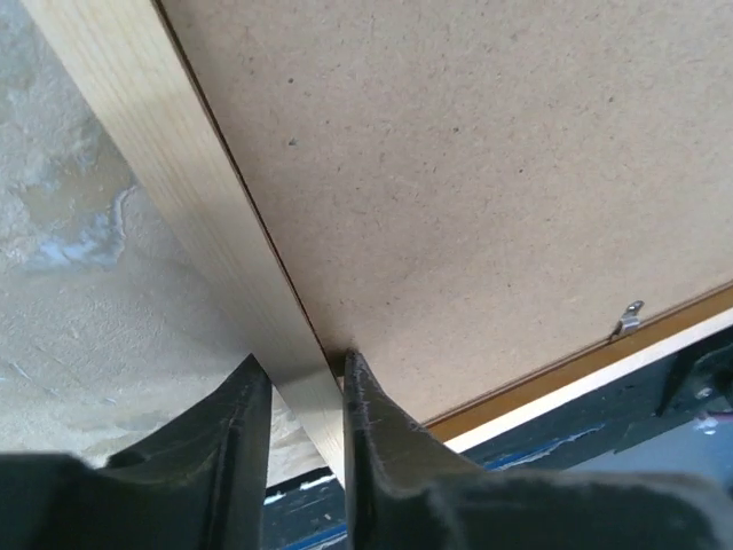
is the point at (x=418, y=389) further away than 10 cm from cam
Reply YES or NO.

YES

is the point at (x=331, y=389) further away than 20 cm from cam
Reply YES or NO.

NO

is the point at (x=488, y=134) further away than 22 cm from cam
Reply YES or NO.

NO

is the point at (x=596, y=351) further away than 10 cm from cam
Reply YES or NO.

YES

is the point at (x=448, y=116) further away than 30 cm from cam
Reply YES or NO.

NO

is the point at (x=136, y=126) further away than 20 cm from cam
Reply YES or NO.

NO

